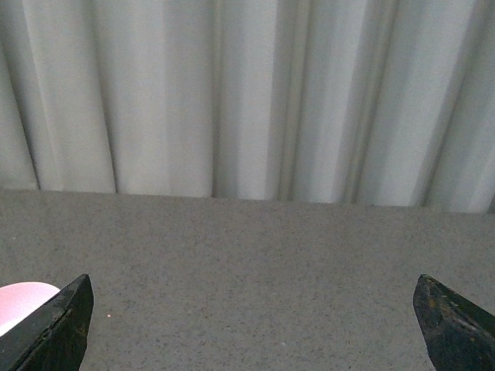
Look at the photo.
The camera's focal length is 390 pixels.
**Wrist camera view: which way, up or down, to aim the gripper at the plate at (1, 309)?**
down

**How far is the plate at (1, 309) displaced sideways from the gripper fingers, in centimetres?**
left 24.5 cm

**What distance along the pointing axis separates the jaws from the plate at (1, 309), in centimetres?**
23.6 cm

